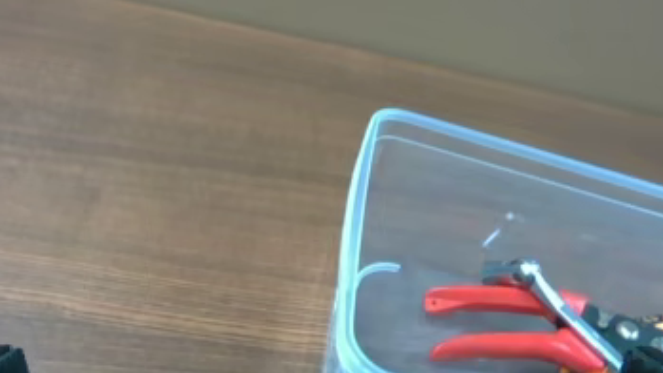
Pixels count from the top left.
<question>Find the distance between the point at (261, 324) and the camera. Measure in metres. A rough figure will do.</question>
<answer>0.33 m</answer>
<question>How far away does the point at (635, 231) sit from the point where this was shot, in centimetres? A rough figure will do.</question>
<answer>39 cm</answer>
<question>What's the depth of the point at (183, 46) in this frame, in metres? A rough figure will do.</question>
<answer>0.55 m</answer>
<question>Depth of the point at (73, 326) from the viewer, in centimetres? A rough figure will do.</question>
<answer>30 cm</answer>
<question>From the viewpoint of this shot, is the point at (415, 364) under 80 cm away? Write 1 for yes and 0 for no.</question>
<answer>1</answer>
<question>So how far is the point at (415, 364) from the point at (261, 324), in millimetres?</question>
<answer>86 mm</answer>
